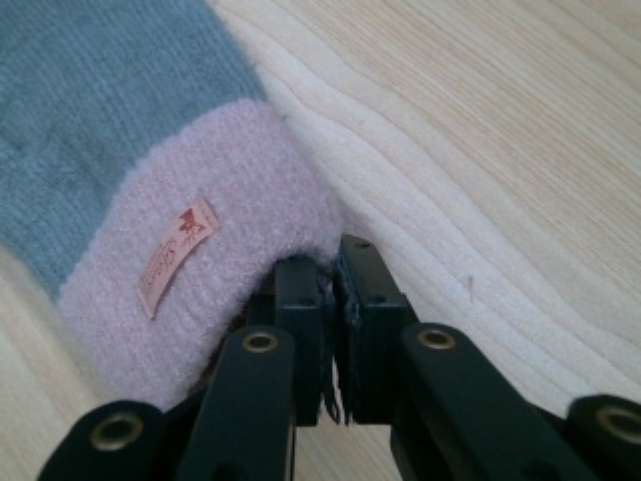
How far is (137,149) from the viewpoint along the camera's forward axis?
0.134 m

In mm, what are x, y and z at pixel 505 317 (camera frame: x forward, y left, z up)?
(161, -66, -28)

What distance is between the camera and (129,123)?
0.459 feet

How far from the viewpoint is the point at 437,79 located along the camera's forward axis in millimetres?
190

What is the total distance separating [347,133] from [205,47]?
0.064m

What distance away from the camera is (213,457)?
0.047 meters

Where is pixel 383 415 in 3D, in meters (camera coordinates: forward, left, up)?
(0.077, -0.011, -0.031)

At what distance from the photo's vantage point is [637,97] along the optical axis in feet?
0.626

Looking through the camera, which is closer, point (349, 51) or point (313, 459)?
point (313, 459)

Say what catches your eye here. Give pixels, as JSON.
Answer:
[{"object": "pink cuff", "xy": [203, 261]}]

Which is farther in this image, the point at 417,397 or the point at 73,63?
the point at 73,63

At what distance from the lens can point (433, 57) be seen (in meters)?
0.193

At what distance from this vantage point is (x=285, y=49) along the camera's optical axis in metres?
0.191

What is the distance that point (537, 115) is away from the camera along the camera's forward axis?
0.612ft

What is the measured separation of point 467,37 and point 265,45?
3.52 inches

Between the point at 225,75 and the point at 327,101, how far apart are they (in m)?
0.047

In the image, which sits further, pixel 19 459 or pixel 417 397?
pixel 19 459

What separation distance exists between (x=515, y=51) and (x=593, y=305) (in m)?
0.111
